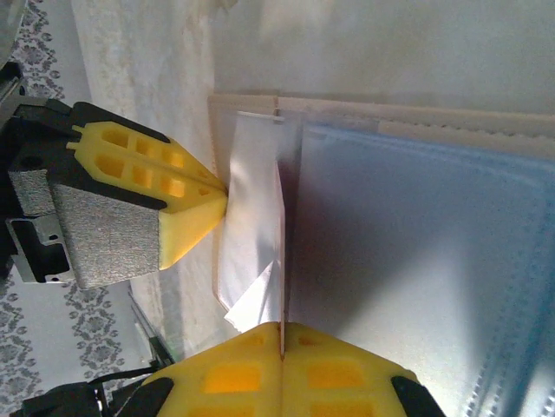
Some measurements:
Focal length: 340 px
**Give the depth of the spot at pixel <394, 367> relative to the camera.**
approximately 6.7cm

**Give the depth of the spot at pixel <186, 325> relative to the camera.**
approximately 29.2cm

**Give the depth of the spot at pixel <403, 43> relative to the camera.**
approximately 7.1cm

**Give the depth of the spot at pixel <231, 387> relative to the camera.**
approximately 7.2cm

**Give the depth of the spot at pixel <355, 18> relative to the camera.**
approximately 8.1cm

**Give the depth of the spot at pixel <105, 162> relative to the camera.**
approximately 12.5cm

